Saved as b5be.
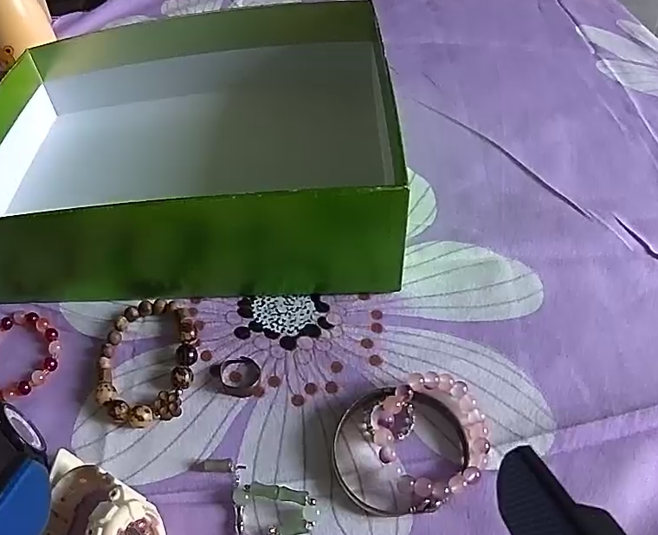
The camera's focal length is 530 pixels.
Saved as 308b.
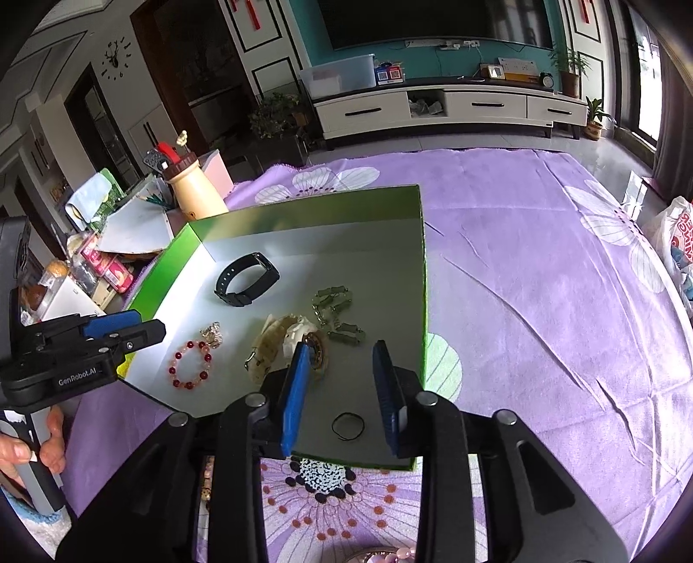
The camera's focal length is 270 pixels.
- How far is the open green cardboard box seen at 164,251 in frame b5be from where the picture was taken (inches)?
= 9.8
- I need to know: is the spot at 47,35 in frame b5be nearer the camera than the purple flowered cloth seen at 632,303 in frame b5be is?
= Nope
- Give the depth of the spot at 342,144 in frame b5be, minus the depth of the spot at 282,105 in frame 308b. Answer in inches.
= -47.4
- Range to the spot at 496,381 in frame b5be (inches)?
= 9.5
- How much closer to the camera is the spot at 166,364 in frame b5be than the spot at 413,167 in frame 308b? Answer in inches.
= 5.0
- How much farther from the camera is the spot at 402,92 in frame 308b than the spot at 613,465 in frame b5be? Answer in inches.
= 44.0
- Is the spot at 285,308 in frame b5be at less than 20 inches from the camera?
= Yep
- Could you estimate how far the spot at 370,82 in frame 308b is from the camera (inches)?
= 52.7
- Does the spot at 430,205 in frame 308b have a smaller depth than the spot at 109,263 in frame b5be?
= Nope
